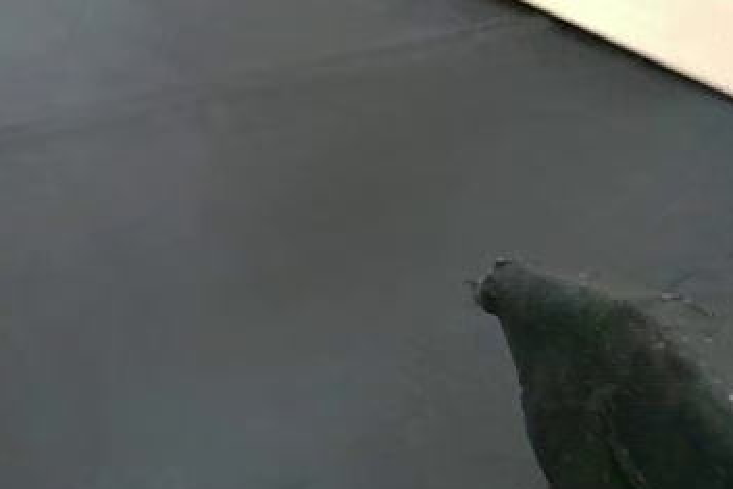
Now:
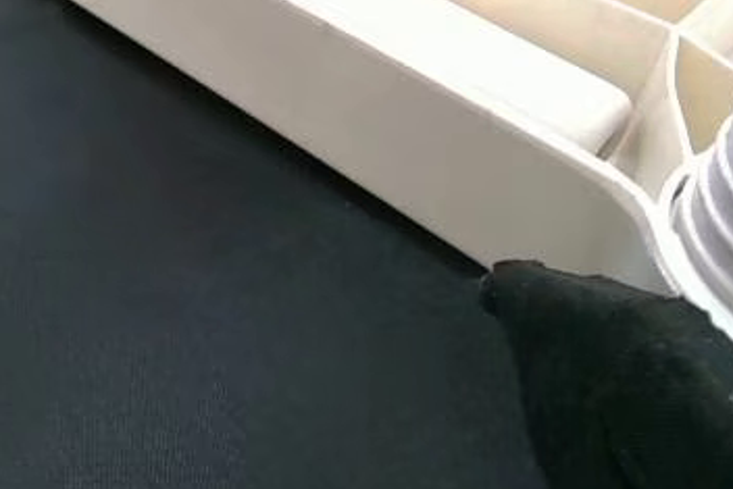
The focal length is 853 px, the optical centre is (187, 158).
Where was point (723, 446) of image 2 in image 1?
on the gripper
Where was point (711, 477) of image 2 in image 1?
on the gripper
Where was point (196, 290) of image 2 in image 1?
hidden
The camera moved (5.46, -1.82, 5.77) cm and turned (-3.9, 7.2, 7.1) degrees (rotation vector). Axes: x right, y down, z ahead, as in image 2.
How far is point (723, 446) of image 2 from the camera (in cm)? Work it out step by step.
In image 1: it moves with the camera, so can't triangulate
Estimated depth ≈ 6.4 cm
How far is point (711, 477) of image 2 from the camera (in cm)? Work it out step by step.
In image 1: it moves with the camera, so can't triangulate
Estimated depth ≈ 6.5 cm
